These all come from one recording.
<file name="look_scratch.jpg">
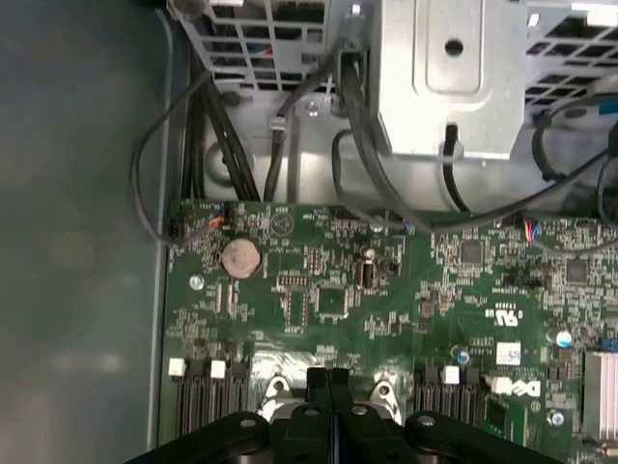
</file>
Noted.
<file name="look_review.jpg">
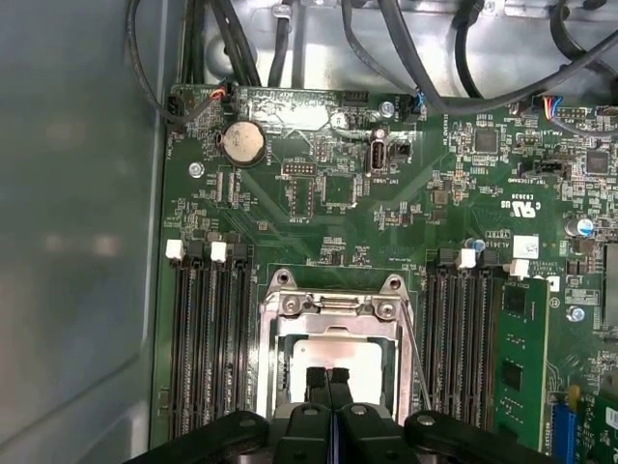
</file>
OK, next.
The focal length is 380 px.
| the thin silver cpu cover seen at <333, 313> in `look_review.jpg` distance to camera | 18 cm. |
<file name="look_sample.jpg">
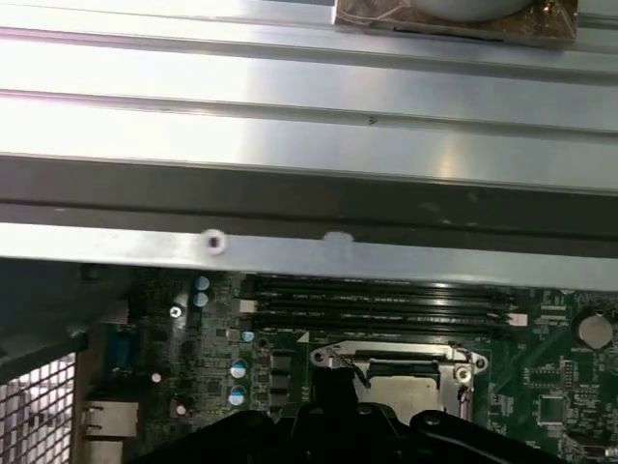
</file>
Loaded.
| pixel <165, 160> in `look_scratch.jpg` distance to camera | 20 cm. |
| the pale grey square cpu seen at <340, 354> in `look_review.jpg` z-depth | 18 cm. |
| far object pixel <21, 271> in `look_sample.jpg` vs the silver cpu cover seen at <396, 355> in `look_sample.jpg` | The silver cpu cover seen at <396, 355> in `look_sample.jpg`. |
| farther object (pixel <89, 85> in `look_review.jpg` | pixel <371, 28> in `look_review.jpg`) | Pixel <371, 28> in `look_review.jpg`. |
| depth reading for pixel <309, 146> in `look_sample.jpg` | 25 cm. |
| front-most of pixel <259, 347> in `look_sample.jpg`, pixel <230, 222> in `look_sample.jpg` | Pixel <230, 222> in `look_sample.jpg`. |
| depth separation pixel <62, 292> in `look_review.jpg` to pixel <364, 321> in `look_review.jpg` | 6 cm. |
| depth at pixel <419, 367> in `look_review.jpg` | 19 cm. |
